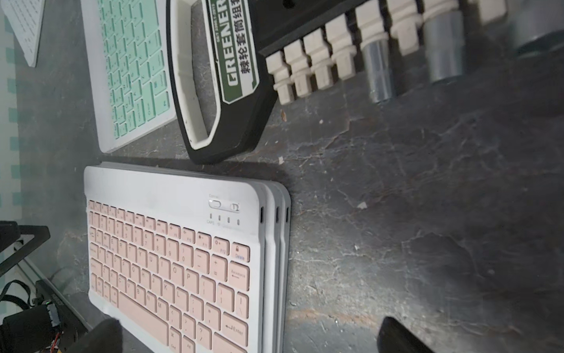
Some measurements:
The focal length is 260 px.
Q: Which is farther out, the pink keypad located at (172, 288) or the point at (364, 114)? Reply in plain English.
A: That would be the pink keypad located at (172, 288).
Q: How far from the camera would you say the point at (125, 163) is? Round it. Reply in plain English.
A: 26 centimeters from the camera.
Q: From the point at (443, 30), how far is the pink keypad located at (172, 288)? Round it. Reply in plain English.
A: roughly 22 centimeters
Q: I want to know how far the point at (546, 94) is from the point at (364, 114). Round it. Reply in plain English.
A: 6 centimeters
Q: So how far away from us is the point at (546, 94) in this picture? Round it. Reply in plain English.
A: Somewhere near 11 centimeters.
